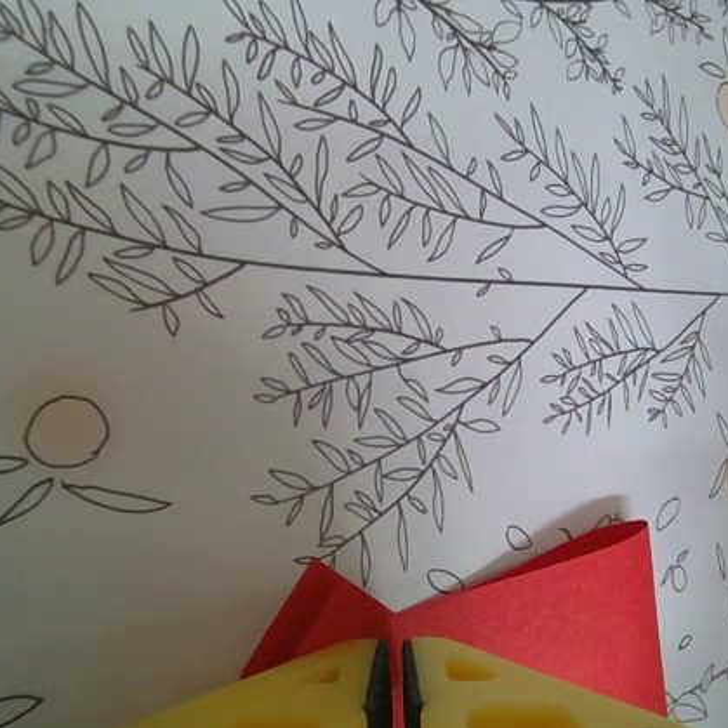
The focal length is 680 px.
Along the approach axis only, how far from the fingertips to the red paper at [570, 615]?
=> Approx. 2.0 centimeters
Which direction and how far sideways to align the fingertips with the red paper?
=> 3.0 centimeters to the right
